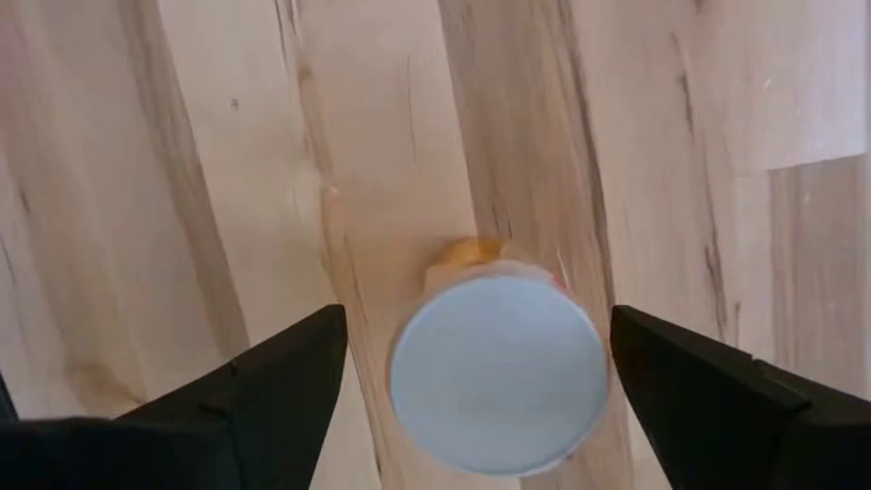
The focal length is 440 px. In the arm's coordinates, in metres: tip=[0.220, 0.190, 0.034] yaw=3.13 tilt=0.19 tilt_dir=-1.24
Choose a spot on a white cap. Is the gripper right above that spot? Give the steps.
White cap: at (500, 372)
Going straight down, the gripper lands at: (487, 321)
Error right in the image ≈ 0.002 m
Error up in the image ≈ -0.004 m
Image right, in the arm's axes = (cos(yaw), sin(yaw)) = (cos(3.13), sin(3.13)) = (-1.000, 0.012)
Image up, in the arm's axes = (-sin(yaw), cos(yaw)) = (-0.012, -1.000)
Move = error right · image right + error up · image up = 0.002 · (-1.000, 0.012) + (-0.004) · (-0.012, -1.000) = (-0.002, 0.004) m
New position = tip + move = (0.220, 0.190) + (-0.002, 0.004) = (0.218, 0.194) m
Length of the move = √((-0.002)² + 0.004²) = 0.004 m
Lined up (within 0.02 m)? 0.004 < 0.02, so yes
